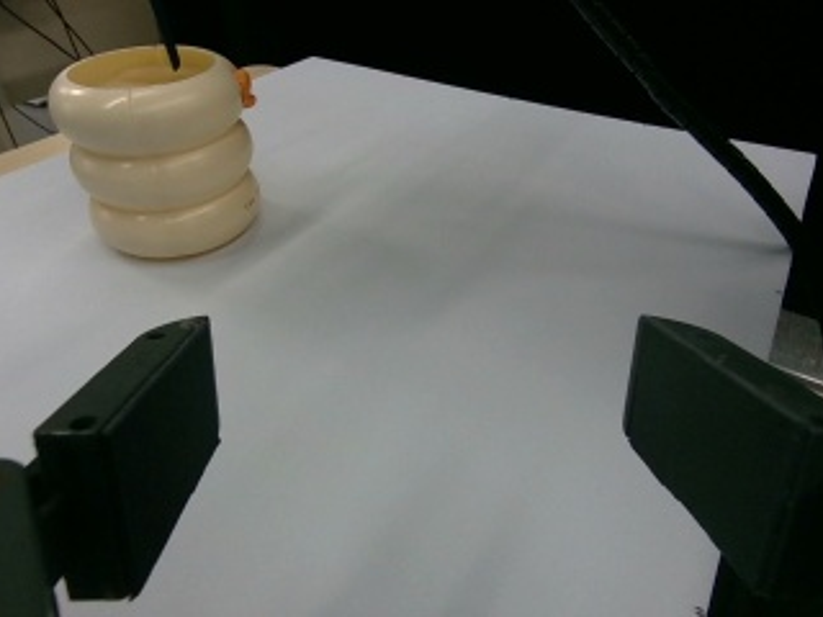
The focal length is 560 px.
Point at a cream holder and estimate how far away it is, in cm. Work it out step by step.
Pixel: (147, 119)
Edges: (70, 160), (249, 142)
Apparent size = √((249 - 70)² + (160 - 142)²) = 180 px
Physical size ≈ 9.7 cm
Depth = focal length · physical size / apparent size = 560 · 9.7 / 180 = 30.2 cm
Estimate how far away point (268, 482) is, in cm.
21.8
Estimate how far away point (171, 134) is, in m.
0.285
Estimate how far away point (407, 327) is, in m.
0.289
